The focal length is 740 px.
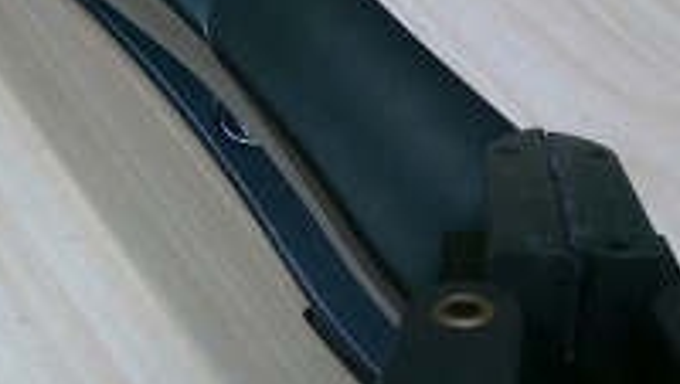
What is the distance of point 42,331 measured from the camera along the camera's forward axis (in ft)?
0.630

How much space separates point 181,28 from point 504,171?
7.9 cm

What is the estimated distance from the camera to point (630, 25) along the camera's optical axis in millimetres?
212

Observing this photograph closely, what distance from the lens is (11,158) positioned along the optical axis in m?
0.210

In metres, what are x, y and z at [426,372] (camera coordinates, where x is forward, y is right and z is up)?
(0.064, 0.008, -0.015)

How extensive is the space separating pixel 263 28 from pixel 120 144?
9.0 centimetres

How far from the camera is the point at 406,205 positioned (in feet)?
0.350

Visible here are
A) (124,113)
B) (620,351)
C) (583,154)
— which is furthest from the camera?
(124,113)

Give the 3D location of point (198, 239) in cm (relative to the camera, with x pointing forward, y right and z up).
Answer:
(19.7, -3.4, -1.2)

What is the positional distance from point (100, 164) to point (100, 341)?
46mm

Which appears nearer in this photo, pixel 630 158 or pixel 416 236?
pixel 416 236

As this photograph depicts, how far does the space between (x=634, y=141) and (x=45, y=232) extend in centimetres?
15.7

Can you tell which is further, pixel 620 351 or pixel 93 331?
pixel 93 331

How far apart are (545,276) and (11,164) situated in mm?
170

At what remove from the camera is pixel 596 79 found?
20.6 centimetres

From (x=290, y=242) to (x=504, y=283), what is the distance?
10.6 cm

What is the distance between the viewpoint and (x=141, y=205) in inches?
7.95

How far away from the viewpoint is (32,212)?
0.204m

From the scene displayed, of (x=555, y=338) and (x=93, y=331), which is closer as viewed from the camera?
(x=555, y=338)

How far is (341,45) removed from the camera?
125 millimetres

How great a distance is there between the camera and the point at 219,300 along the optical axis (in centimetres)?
19.1

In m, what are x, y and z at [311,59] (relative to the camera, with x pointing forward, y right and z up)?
(0.125, -0.004, 0.022)

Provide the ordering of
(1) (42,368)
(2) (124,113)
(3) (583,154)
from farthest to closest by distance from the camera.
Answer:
(2) (124,113), (1) (42,368), (3) (583,154)
